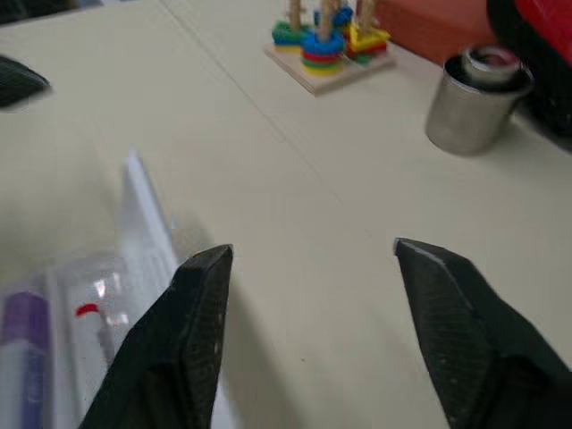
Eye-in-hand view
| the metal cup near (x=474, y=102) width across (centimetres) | 7.1 |
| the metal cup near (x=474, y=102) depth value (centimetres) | 30.9 |
